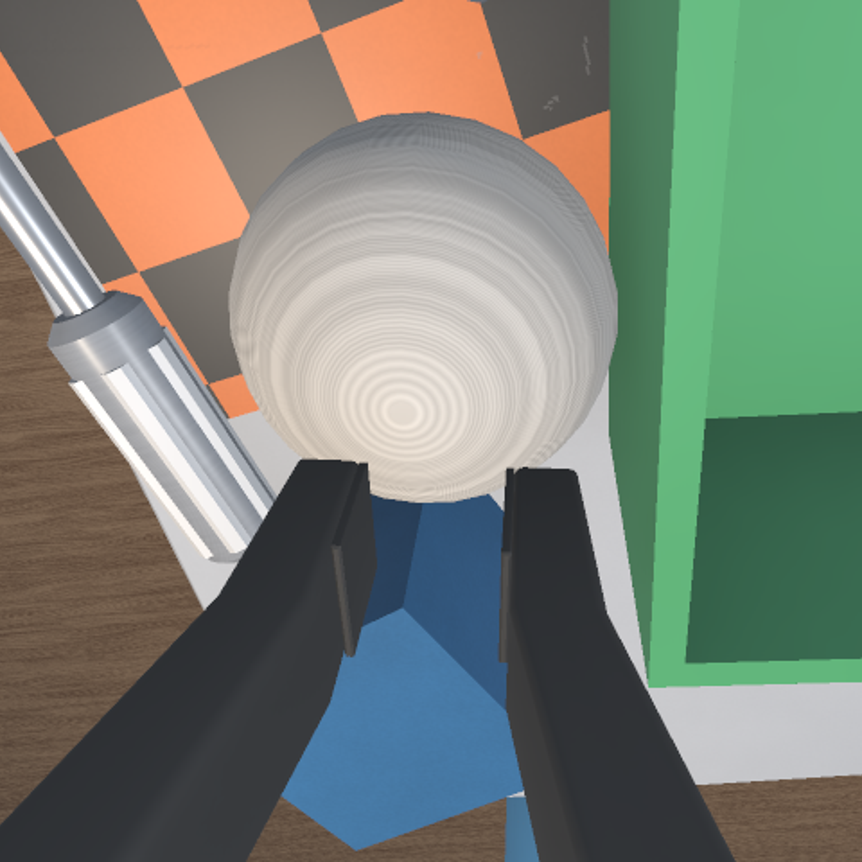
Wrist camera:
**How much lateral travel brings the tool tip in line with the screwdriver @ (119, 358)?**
Roughly 2.4 inches left for the screwdriver @ (119, 358).

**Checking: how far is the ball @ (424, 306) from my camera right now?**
Depth: 3.4 inches.

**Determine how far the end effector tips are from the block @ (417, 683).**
Distance is 1.6 inches.

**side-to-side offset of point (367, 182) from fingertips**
I'd say 0.3 inches left.

